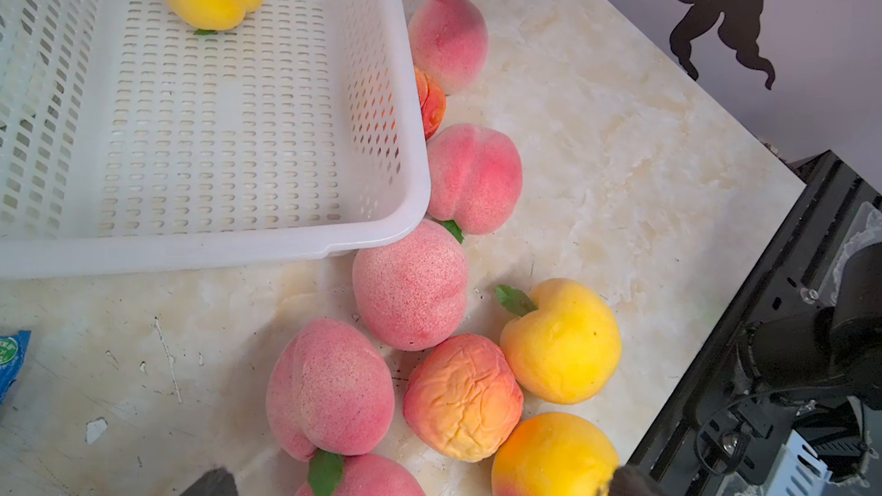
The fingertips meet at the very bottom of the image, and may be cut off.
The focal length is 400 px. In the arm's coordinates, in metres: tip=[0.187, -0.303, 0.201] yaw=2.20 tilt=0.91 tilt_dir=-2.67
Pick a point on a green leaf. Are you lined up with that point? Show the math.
Green leaf: pixel (324, 478)
Going straight down, the gripper lands at: (369, 477)
Error right in the image ≈ -0.022 m
Error up in the image ≈ 0.000 m
Image right, in the arm's axes = (cos(yaw), sin(yaw)) = (cos(2.20), sin(2.20)) = (-0.589, 0.808)
Image up, in the arm's axes = (-sin(yaw), cos(yaw)) = (-0.808, -0.589)
Move = error right · image right + error up · image up = -0.022 · (-0.589, 0.808) + 0.000 · (-0.808, -0.589) = (0.013, -0.018) m
New position = tip + move = (0.187, -0.303) + (0.013, -0.018) = (0.200, -0.321) m
Length of the move = √(0.013² + (-0.018)²) = 0.022 m
Lined up (within 0.02 m)? 0.022 ≥ 0.02, so no
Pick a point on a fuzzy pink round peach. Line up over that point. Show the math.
Fuzzy pink round peach: pixel (332, 386)
Going straight down, the gripper lands at: (369, 477)
Error right in the image ≈ -0.022 m
Error up in the image ≈ 0.041 m
Image right, in the arm's axes = (cos(yaw), sin(yaw)) = (cos(2.20), sin(2.20)) = (-0.589, 0.808)
Image up, in the arm's axes = (-sin(yaw), cos(yaw)) = (-0.808, -0.589)
Move = error right · image right + error up · image up = -0.022 · (-0.589, 0.808) + 0.041 · (-0.808, -0.589) = (-0.020, -0.042) m
New position = tip + move = (0.187, -0.303) + (-0.020, -0.042) = (0.167, -0.345) m
Length of the move = √((-0.020)² + (-0.042)²) = 0.047 m
Already lined up (within 0.02 m)? 0.047 ≥ 0.02, so no
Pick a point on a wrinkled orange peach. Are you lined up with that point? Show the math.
Wrinkled orange peach: pixel (463, 401)
Going straight down, the gripper lands at: (369, 477)
Error right in the image ≈ 0.052 m
Error up in the image ≈ 0.036 m
Image right, in the arm's axes = (cos(yaw), sin(yaw)) = (cos(2.20), sin(2.20)) = (-0.589, 0.808)
Image up, in the arm's axes = (-sin(yaw), cos(yaw)) = (-0.808, -0.589)
Move = error right · image right + error up · image up = 0.052 · (-0.589, 0.808) + 0.036 · (-0.808, -0.589) = (-0.060, 0.021) m
New position = tip + move = (0.187, -0.303) + (-0.060, 0.021) = (0.127, -0.282) m
Length of the move = √((-0.060)² + 0.021²) = 0.064 m
Lined up (within 0.02 m)? 0.064 ≥ 0.02, so no
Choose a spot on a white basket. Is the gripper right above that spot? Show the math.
White basket: pixel (70, 138)
Going straight down, the gripper lands at: (369, 477)
Error right in the image ≈ -0.218 m
Error up in the image ≈ 0.203 m
Image right, in the arm's axes = (cos(yaw), sin(yaw)) = (cos(2.20), sin(2.20)) = (-0.589, 0.808)
Image up, in the arm's axes = (-sin(yaw), cos(yaw)) = (-0.808, -0.589)
Move = error right · image right + error up · image up = -0.218 · (-0.589, 0.808) + 0.203 · (-0.808, -0.589) = (-0.036, -0.296) m
New position = tip + move = (0.187, -0.303) + (-0.036, -0.296) = (0.151, -0.599) m
Length of the move = √((-0.036)² + (-0.296)²) = 0.298 m
Lined up (within 0.02 m)? 0.298 ≥ 0.02, so no
